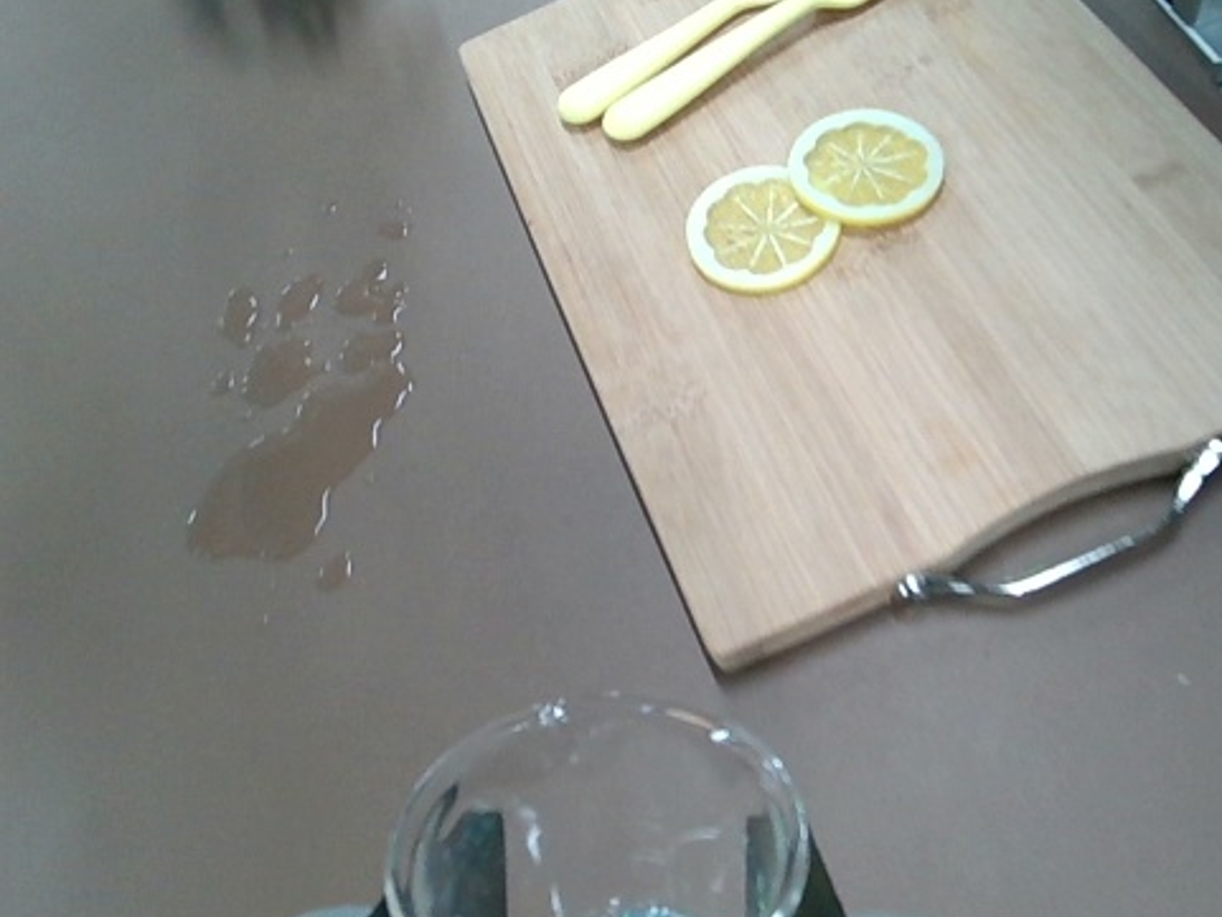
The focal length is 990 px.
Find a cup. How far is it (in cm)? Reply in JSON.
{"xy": [598, 864], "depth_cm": 15.1}
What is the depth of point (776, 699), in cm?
30.6
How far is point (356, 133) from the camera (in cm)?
46.8
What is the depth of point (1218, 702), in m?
0.28
